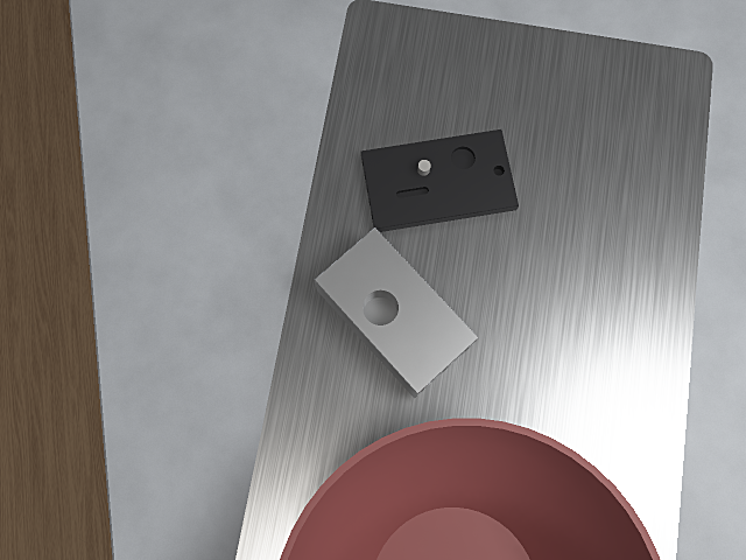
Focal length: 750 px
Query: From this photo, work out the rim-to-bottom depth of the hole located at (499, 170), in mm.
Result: 7 mm
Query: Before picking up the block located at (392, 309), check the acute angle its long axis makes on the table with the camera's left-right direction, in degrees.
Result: 48°
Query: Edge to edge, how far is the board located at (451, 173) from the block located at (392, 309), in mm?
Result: 7 mm
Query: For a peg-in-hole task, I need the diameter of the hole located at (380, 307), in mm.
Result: 26 mm
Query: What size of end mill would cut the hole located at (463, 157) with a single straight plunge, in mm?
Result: 19 mm
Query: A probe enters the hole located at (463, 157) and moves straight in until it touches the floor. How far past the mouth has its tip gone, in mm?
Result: 5 mm
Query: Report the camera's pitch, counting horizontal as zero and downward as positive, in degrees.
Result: 77°
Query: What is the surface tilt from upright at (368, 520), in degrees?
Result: 34°
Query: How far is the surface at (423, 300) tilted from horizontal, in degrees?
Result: 0°
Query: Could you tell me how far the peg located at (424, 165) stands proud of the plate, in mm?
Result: 9 mm
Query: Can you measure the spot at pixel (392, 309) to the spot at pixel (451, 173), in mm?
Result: 119 mm
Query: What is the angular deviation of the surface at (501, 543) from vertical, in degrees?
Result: 90°
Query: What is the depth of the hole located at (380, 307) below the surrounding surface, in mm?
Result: 24 mm
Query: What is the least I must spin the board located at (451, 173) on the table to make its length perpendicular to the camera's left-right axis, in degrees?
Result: 80°
